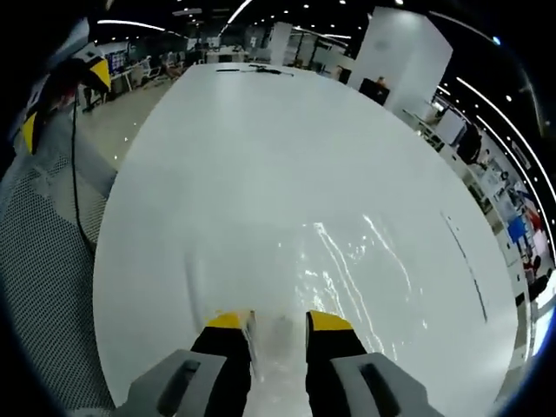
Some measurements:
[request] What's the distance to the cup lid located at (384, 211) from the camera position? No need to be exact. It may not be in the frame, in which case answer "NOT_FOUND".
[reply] NOT_FOUND
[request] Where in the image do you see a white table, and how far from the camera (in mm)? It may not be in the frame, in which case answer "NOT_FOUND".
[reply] (261, 148), 264 millimetres
